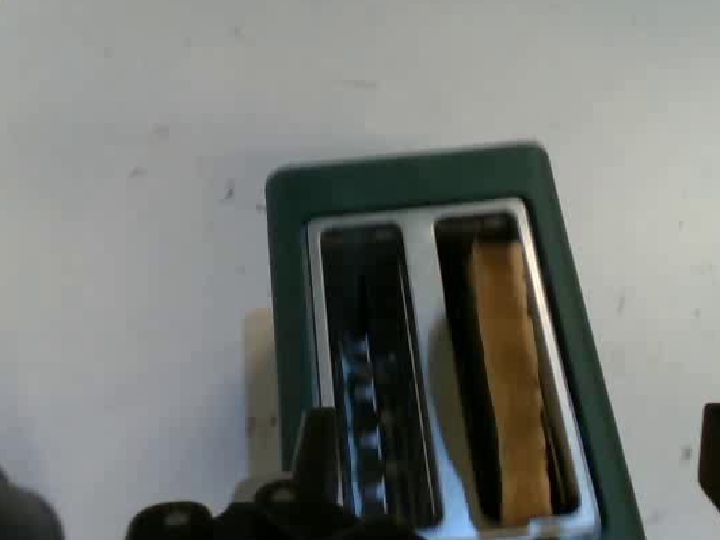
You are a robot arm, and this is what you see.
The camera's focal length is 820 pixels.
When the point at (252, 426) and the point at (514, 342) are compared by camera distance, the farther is the point at (252, 426).
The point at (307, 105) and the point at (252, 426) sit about 24.1 cm from each other.
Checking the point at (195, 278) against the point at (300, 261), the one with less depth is the point at (300, 261).
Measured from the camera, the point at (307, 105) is 59.4 cm away.
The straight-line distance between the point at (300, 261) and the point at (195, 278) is 20.5 cm.
